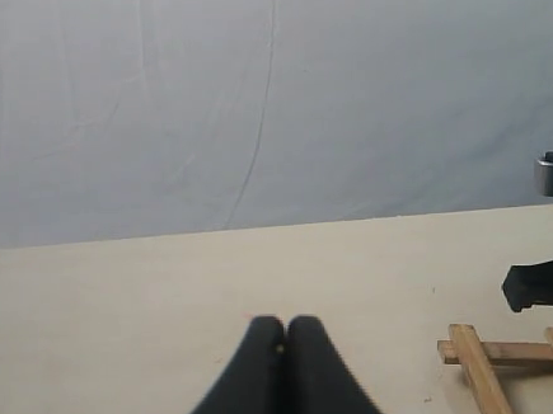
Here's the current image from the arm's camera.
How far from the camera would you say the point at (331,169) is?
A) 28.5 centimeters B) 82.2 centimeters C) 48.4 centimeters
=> B) 82.2 centimeters
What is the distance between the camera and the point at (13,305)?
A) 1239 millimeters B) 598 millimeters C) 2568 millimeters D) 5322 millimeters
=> B) 598 millimeters
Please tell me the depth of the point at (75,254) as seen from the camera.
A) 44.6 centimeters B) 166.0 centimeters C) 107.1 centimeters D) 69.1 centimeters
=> D) 69.1 centimeters
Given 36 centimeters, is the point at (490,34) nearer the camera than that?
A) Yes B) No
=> B) No
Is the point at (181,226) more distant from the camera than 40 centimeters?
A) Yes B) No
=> A) Yes
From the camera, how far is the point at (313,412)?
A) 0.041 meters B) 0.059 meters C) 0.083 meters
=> C) 0.083 meters
